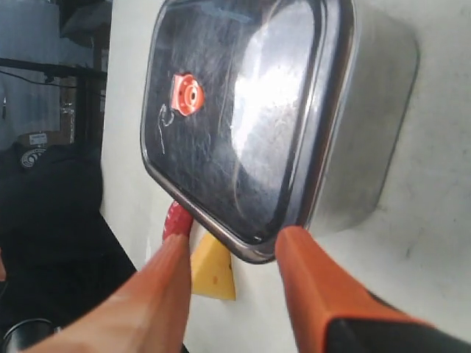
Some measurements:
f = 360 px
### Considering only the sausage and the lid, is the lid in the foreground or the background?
the foreground

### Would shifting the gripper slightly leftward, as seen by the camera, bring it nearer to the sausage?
yes

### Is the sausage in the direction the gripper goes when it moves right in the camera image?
no

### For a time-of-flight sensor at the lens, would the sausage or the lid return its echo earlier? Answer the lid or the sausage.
the lid

